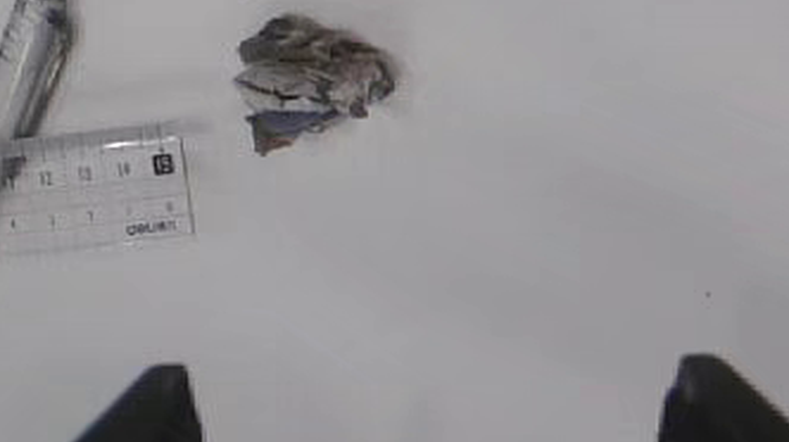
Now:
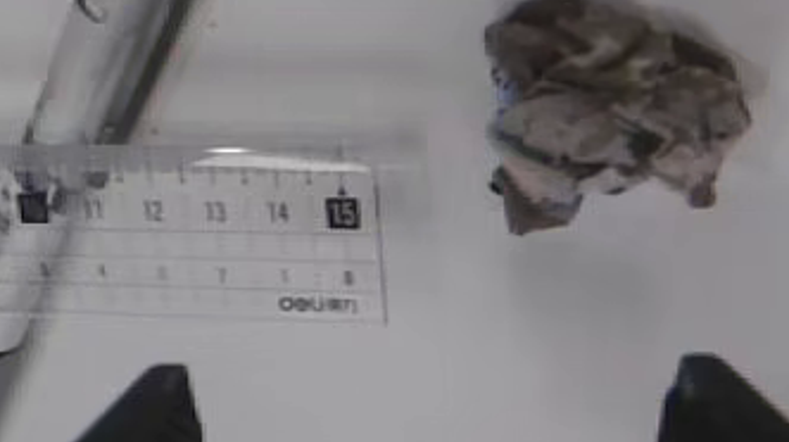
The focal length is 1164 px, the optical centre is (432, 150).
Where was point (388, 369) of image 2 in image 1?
[202, 282]
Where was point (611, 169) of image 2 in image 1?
[304, 98]
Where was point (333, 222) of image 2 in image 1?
[157, 170]
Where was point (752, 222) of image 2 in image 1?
[405, 148]
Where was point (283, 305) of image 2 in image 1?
[129, 231]
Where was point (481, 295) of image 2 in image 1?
[255, 220]
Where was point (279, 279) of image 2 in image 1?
[125, 213]
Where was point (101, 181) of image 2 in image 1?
[13, 163]
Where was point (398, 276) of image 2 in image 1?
[203, 215]
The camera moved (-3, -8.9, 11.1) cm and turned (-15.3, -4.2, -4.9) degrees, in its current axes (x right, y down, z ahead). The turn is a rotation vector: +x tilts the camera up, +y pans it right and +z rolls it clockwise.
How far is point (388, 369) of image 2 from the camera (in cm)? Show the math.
In image 1: (202, 282)
Lens distortion: small
Corrected for the turn = (202, 282) rotated by (15.3, 4.2, 4.9) degrees = (292, -47)
Shift in y = -47 - 369 = -416 px
Pixels from centre = -47 - 150 = -197 px
Depth = (focal length · move down - pixels from centre · move ahead) / shift = (1164 · (-8.9) - (-197) · 11.1) / (-416) = (-10359.6 - (-2186.7)) / (-416) = -8172.9 / (-416) = 19.6 cm
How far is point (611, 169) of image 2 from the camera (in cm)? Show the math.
In image 1: (304, 98)
Lens distortion: small
Corrected for the turn = (304, 98) rotated by (15.3, 4.2, 4.9) degrees = (405, -231)
Shift in y = -231 - 169 = -400 px
Pixels from centre = -231 - 150 = -381 px
Depth = (focal length · move down - pixels from centre · move ahead) / shift = (1164 · (-8.9) - (-381) · 11.1) / (-400) = (-10359.6 - (-4229.1)) / (-400) = -6130.5 / (-400) = 15.3 cm
